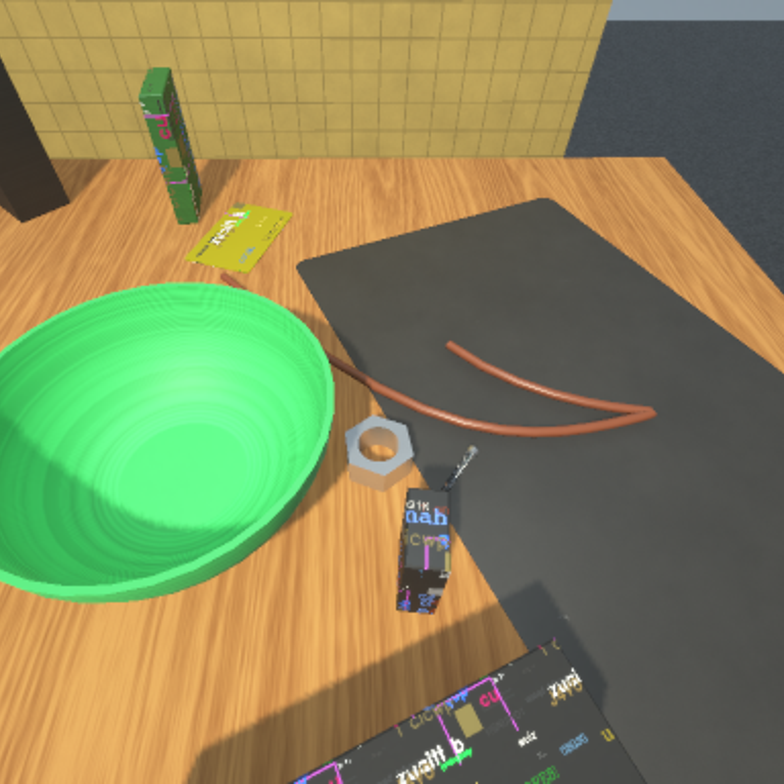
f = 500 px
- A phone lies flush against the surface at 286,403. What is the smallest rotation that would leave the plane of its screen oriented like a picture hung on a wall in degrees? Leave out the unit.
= 39
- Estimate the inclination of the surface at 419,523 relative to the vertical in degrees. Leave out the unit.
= 89
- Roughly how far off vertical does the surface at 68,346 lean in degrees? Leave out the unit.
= 15
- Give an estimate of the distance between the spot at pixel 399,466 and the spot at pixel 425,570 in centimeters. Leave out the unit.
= 7.2
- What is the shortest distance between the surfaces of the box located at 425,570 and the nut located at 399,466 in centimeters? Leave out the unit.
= 2.6
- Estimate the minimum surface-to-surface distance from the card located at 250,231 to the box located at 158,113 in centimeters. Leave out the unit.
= 1.4
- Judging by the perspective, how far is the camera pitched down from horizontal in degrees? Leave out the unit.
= 50
